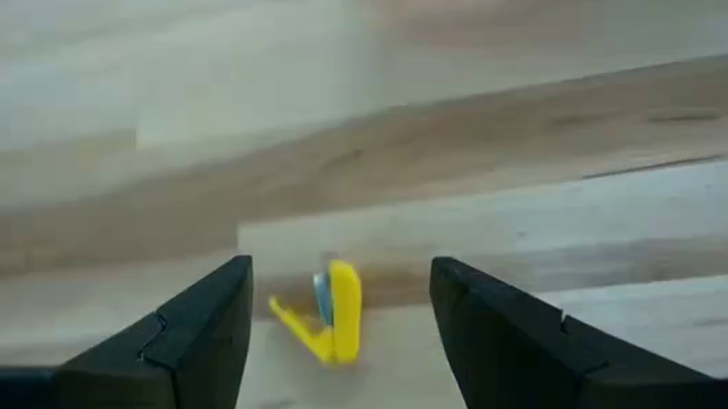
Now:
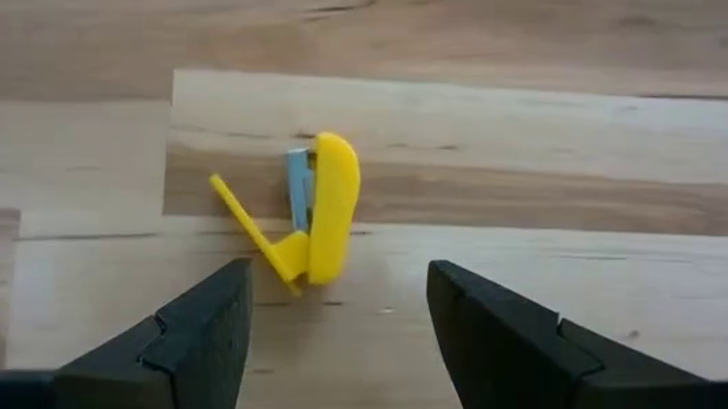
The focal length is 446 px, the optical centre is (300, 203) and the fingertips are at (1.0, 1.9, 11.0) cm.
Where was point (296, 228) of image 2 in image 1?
[326, 324]
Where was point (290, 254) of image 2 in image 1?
[323, 342]
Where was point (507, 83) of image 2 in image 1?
[471, 190]
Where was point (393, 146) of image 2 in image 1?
[390, 252]
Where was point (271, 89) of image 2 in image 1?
[302, 227]
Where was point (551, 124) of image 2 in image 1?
[511, 215]
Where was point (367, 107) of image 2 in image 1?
[369, 228]
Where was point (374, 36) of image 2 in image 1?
[367, 175]
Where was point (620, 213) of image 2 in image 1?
[576, 274]
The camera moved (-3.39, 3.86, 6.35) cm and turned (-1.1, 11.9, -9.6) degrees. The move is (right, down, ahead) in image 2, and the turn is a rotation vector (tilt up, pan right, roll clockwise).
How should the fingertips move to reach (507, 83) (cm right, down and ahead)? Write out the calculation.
In image 1: (471, 190)
Lens distortion: small
With the camera's turn undone = (471, 190) rotated by (1.1, -11.9, 9.6) degrees = (372, 202)
Parallax in x = 372 - 507 = -135 px
Pixels from centre = 372 - 300 = 72 px
Depth = (focal length * move right - pixels from centre * move ahead) / parallax = (446 * (-3.39) - 72 * 6.35) / (-135) = (-1511.94 - 457.2) / (-135) = -1969.14 / (-135) = 14.6 cm
Right of the camera = (x - centre x) * depth / focal length = (507 - 300) * 14.6 / 446 = 6.8 cm
Down from the camera = (y - centre y) * depth / focal length = (83 - 203) * 14.6 / 446 = -3.9 cm
From the fingertips = (right, down, depth) - fingertips = (6.8, -3.9, 14.6) - (1.0, 1.9, 11.0) = (5.8, -5.8, 3.6) cm
Is that point where the fingertips would close? no
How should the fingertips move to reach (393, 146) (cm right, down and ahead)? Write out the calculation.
In image 1: (390, 252)
Lens distortion: small
With the camera's turn undone = (390, 252) rotated by (1.1, -11.9, 9.6) degrees = (288, 249)
Parallax in x = 288 - 393 = -105 px
Pixels from centre = 288 - 300 = -12 px
Depth = (focal length * move right - pixels from centre * move ahead) / parallax = (446 * (-3.39) - (-12) * 6.35) / (-105) = (-1511.94 - (-76.2)) / (-105) = -1435.74 / (-105) = 13.7 cm
Right of the camera = (x - centre x) * depth / focal length = (393 - 300) * 13.7 / 446 = 2.9 cm
Down from the camera = (y - centre y) * depth / focal length = (146 - 203) * 13.7 / 446 = -1.8 cm
From the fingertips = (right, down, depth) - fingertips = (2.9, -1.8, 13.7) - (1.0, 1.9, 11.0) = (1.9, -3.7, 2.7) cm
Is that point where the fingertips would close? no
